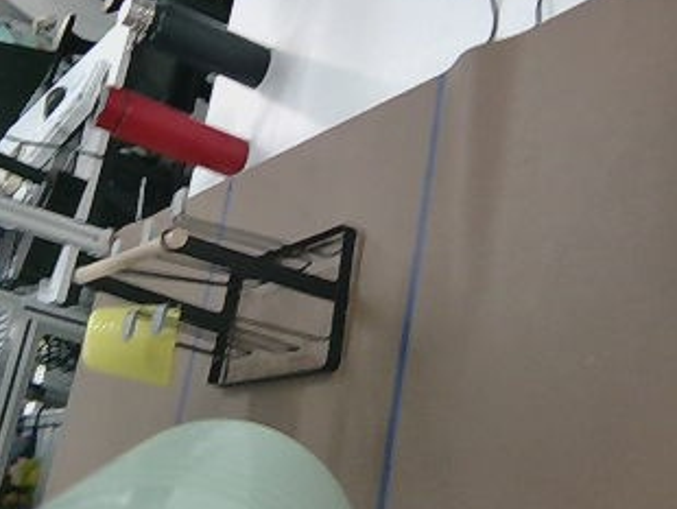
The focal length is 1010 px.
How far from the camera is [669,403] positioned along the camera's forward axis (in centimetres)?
58.0

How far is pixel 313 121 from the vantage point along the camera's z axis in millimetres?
1304

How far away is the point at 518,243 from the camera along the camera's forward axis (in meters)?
0.725

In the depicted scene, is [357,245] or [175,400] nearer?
[357,245]

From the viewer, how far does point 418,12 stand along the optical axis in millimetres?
1160

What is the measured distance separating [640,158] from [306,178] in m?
0.452

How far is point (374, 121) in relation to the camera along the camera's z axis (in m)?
0.953

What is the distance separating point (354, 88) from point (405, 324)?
497 millimetres

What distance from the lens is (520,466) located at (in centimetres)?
66.3

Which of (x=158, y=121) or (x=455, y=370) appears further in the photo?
(x=158, y=121)

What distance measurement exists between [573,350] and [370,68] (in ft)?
2.103

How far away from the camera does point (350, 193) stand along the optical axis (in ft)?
3.119

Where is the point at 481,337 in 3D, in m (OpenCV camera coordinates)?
(0.102, 0.059, 0.732)

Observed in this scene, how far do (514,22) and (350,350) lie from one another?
37.4cm

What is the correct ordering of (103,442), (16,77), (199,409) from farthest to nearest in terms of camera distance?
(16,77)
(103,442)
(199,409)

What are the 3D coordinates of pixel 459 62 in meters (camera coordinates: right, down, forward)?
(0.104, -0.165, 0.857)

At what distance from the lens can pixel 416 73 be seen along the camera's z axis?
1124mm

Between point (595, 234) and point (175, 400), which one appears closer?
point (595, 234)

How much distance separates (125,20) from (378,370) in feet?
2.605

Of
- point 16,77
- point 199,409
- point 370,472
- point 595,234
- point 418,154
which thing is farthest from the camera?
point 16,77

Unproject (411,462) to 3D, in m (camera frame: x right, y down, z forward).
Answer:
(0.053, 0.152, 0.758)

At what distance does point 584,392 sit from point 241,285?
20.45 inches

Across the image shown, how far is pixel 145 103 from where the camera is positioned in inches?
54.11
